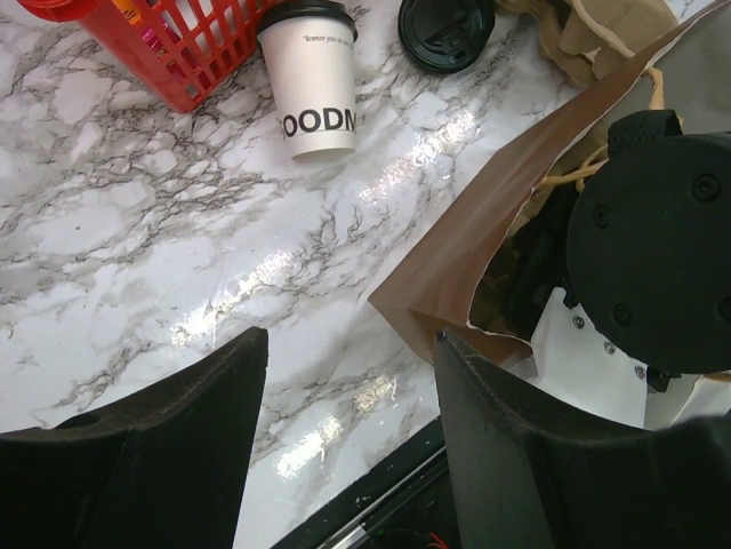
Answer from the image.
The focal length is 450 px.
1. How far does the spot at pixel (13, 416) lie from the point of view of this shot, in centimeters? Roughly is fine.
Roughly 40 cm.
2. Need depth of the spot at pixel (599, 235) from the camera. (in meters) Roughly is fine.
Roughly 0.13 m.
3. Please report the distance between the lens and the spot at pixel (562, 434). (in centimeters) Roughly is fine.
Roughly 6 cm.
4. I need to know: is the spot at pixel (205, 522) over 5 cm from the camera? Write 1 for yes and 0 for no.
1
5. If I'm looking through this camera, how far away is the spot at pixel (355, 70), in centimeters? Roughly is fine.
Roughly 45 cm.
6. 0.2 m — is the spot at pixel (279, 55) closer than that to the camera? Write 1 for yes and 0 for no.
0
